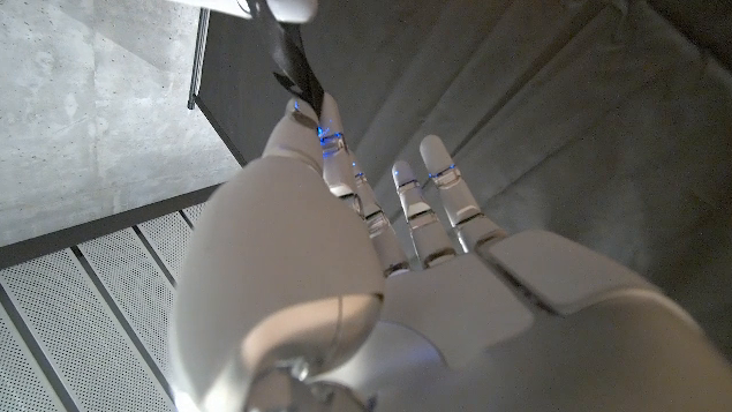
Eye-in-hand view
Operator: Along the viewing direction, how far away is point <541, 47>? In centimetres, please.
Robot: Close to 39.9 cm.
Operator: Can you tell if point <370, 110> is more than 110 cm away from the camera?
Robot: Nope
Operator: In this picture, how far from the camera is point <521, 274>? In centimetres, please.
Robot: 6.3 cm.
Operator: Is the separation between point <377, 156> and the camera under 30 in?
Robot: Yep
